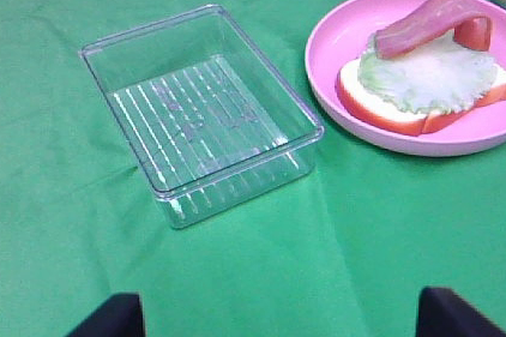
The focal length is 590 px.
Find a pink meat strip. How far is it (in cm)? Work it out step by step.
Position in the image: (445, 11)
Opposite edges: (384, 27), (490, 18)
Size in the image = √((490 - 384)² + (27 - 18)²) = 106 px
Real size ≈ 8.9 cm
Depth = focal length · real size / size in the image = 590 · 8.9 / 106 = 49.5 cm
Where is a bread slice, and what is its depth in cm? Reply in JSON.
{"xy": [366, 106], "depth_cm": 48.9}
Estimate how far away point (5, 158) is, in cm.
48.7
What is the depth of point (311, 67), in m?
0.516
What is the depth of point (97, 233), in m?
0.437
